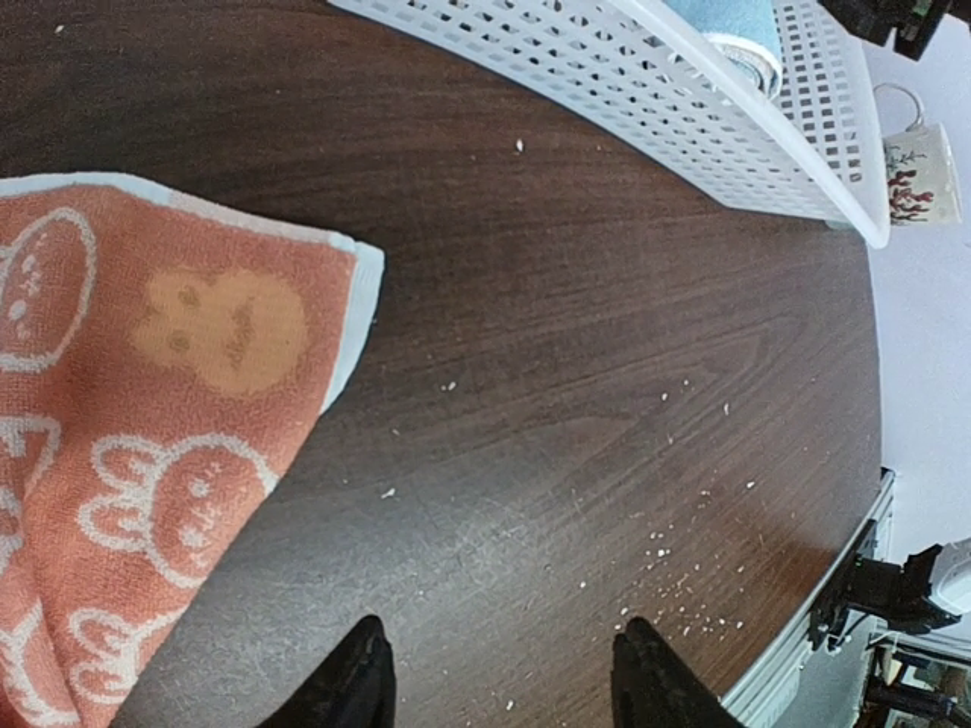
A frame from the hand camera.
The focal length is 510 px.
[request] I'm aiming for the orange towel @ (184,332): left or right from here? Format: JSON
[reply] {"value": "left"}
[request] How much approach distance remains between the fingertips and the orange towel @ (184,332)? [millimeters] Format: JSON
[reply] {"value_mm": 70}
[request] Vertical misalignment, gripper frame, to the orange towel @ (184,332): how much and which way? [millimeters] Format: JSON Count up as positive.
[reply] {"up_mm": 42}
